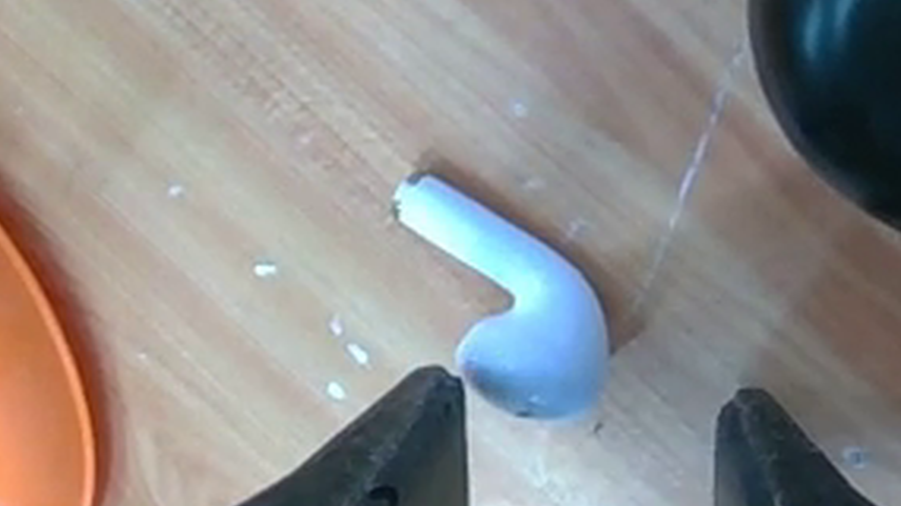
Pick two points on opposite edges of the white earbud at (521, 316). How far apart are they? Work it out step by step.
Physical span: about 2.6 cm
Edge pixels: (474, 200), (562, 417)
Span in pixels = sqrt((562 - 474)^2 + (417 - 200)^2) = 234 px
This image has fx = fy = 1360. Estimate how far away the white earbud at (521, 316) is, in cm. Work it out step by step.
Depth = focal length * physical span / span in pixels = 1360 * 2.6 / 234 = 15.1 cm
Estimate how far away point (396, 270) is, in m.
0.16
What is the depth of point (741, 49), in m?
0.13
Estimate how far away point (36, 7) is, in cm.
16.5
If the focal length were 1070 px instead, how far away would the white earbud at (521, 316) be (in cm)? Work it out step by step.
Depth = focal length * physical span / span in pixels = 1070 * 2.6 / 234 = 11.9 cm
